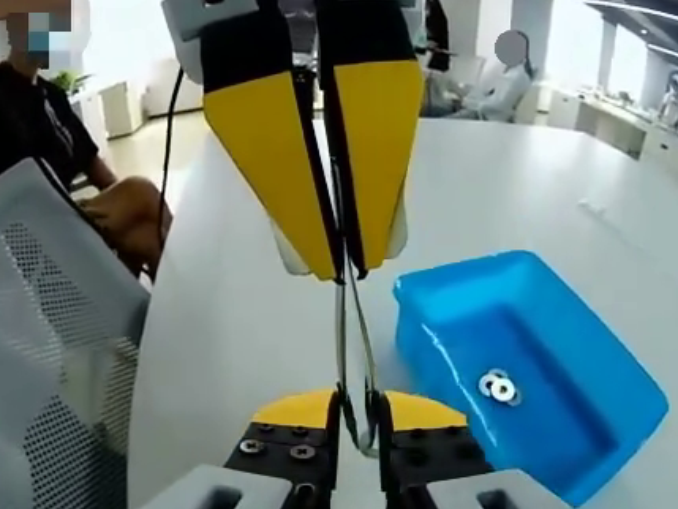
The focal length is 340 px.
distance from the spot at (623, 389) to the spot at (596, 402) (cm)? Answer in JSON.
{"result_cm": 2.5}

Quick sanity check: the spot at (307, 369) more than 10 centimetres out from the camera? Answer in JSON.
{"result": true}

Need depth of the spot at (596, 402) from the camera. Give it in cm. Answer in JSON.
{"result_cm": 16.1}

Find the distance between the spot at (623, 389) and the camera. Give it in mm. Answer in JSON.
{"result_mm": 141}

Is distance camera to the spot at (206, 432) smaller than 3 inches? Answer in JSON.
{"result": false}

